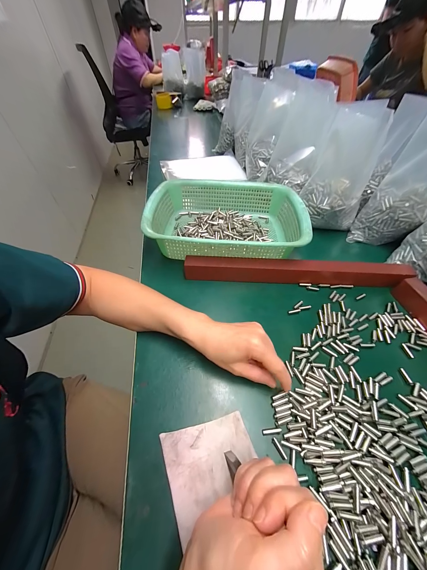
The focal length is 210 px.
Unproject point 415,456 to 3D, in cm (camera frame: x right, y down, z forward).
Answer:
(21.7, 18.3, 22.3)

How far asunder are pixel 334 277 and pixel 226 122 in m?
0.671

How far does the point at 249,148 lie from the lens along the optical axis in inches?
23.74

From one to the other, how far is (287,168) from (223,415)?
539 millimetres

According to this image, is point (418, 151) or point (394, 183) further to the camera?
point (394, 183)

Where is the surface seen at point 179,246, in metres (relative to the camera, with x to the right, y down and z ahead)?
(-0.058, -0.067, 0.364)

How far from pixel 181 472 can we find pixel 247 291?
257 mm

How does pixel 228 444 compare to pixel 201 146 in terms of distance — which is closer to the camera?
pixel 228 444

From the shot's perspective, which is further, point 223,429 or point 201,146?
point 201,146

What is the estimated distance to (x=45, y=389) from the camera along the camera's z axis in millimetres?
360

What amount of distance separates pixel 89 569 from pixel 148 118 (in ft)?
8.202

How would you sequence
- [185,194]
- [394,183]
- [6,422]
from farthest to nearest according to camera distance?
[185,194], [394,183], [6,422]

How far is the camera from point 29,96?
1079 millimetres

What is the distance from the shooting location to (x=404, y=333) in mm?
318

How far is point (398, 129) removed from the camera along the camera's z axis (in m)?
0.421

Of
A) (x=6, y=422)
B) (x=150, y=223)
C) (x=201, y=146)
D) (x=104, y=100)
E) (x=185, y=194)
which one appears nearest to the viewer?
(x=6, y=422)

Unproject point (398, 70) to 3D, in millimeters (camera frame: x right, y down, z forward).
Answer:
(915, -1054, 1009)

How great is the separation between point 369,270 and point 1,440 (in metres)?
0.519

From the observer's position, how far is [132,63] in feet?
5.275

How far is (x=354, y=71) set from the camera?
3.103ft

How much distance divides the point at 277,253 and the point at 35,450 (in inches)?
18.05

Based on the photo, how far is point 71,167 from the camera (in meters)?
2.148

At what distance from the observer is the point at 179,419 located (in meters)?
0.245
